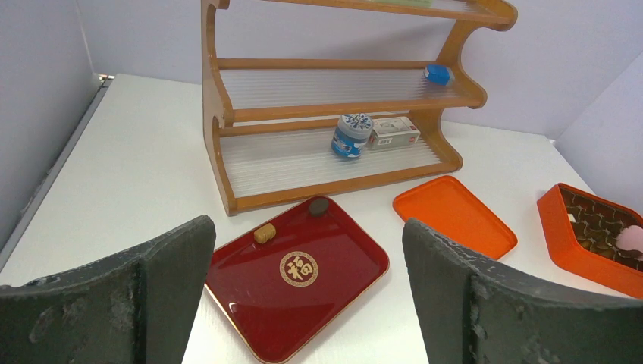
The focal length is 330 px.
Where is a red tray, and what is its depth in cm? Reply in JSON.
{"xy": [280, 306], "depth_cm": 42.6}
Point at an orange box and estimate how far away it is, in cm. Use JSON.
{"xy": [597, 267], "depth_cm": 56.5}
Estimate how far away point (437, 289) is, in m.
0.104
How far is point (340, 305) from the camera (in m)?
0.444
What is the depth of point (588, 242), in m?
0.596
